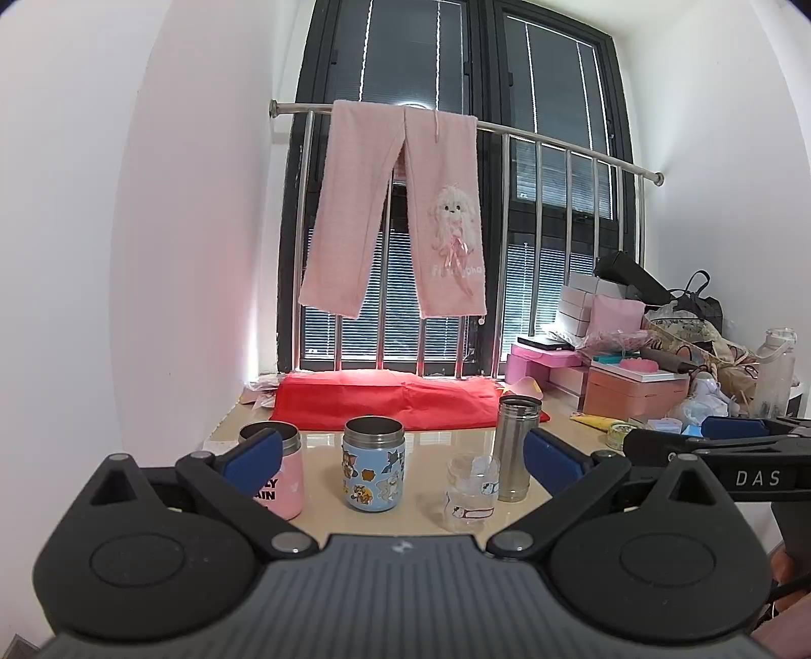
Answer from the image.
In the real world, how wide is the blue cartoon cup? Tell me briefly. -> roughly 8.1 cm
